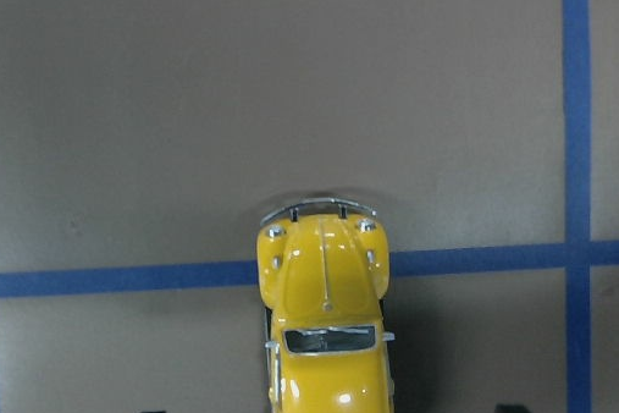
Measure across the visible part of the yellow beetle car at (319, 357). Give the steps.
Actual span ≈ 4.2 cm
Edge pixels: (268, 361), (388, 354)
Span in the image = √((388 - 268)² + (361 - 354)²) = 120 px
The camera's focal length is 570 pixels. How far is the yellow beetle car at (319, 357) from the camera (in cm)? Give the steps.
Depth = focal length · actual span / span in the image = 570 · 4.2 / 120 = 19.9 cm
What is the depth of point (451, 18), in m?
0.215
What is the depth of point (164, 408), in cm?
22.8
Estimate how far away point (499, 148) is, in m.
0.219
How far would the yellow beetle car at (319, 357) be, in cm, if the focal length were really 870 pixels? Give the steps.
Depth = focal length · actual span / span in the image = 870 · 4.2 / 120 = 30.4 cm
